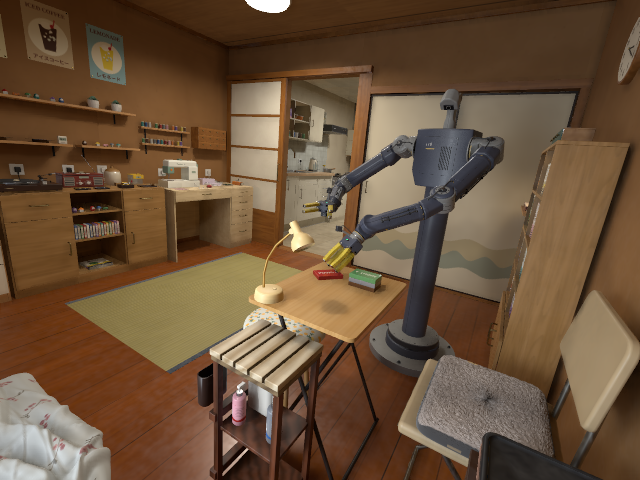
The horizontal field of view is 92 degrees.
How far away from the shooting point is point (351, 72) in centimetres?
307.8

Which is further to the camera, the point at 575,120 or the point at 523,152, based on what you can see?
the point at 523,152

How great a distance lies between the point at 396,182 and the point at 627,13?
1.82 meters

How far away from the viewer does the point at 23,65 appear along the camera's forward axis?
237.1 centimetres

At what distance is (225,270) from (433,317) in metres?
1.98

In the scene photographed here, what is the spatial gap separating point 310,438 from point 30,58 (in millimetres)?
3301

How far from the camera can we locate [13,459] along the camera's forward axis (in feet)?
3.00

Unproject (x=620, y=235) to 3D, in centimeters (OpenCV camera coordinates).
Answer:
(103.8, -1.6, 107.6)

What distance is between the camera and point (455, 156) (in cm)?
160.2

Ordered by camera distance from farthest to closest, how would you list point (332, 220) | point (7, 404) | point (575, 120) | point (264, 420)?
point (332, 220), point (575, 120), point (7, 404), point (264, 420)

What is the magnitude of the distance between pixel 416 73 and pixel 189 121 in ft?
8.32

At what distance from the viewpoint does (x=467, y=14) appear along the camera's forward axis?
2531mm

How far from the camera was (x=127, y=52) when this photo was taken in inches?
116.06

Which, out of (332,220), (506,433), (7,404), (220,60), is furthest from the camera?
(332,220)

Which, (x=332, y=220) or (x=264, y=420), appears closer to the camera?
(x=264, y=420)

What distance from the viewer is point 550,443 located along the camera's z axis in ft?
2.74

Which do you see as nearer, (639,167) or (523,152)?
(639,167)

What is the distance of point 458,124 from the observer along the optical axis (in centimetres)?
278.7

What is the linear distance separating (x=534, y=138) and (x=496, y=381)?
227.2 centimetres

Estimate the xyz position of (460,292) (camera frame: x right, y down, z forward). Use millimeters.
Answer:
(1370, 512, 3035)

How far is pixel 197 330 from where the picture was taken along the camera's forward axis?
2.06m

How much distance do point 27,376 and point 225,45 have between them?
3875 millimetres

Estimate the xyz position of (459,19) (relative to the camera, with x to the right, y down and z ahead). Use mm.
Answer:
(1150, -1818, 2566)
